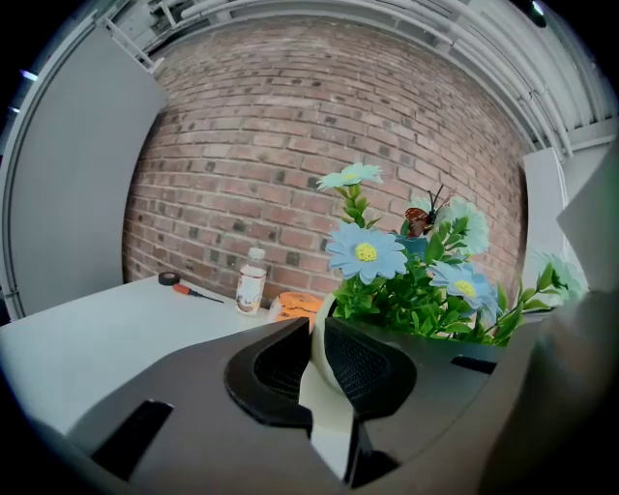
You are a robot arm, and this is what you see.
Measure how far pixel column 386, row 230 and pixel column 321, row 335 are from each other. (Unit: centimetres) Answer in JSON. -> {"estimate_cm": 41.1}
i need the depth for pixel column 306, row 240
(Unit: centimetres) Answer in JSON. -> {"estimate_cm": 42.2}
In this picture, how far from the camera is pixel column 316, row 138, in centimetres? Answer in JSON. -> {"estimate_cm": 39.5}
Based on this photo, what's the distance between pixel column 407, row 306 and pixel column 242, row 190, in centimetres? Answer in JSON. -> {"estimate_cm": 47.6}
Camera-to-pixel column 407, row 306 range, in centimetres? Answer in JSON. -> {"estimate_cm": 10.4}
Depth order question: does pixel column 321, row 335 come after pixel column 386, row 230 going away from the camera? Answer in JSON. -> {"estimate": false}
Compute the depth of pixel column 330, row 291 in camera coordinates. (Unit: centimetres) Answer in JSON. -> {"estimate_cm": 43.6}
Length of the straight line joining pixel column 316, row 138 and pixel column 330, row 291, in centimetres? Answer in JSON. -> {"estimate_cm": 47.8}
